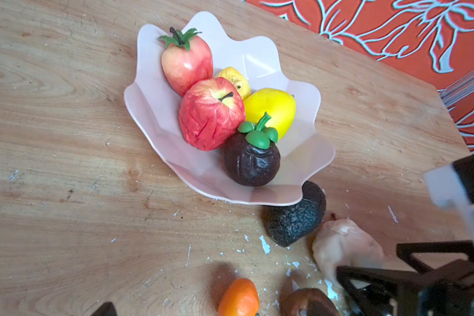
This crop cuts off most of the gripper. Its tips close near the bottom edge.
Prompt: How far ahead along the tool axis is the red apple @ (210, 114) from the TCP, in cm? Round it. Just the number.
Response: 18

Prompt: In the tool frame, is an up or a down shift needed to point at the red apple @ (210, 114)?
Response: up

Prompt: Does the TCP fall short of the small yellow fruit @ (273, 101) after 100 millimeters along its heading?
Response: yes

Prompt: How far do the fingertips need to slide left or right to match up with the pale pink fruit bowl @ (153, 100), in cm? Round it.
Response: left: 6

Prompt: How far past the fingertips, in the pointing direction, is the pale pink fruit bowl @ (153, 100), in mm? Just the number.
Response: 203

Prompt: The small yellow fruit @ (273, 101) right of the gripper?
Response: yes

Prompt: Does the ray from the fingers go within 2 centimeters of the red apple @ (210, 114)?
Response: no

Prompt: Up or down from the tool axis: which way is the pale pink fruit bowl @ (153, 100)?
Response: up

